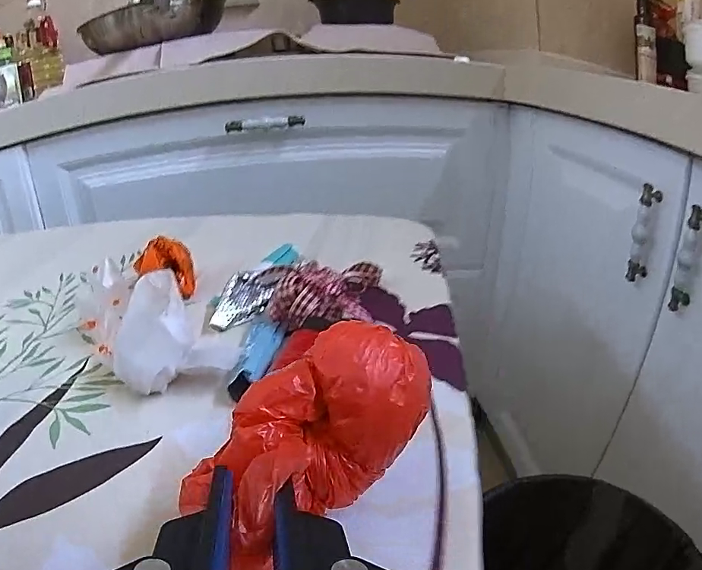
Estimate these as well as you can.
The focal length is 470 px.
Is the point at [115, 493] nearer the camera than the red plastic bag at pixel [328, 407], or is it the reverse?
The red plastic bag at pixel [328, 407]

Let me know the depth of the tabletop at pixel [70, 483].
15.5cm

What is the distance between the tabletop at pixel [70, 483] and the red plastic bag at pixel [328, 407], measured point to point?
12.2cm

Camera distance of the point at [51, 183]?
63.9cm

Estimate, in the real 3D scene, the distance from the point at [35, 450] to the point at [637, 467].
63.6cm

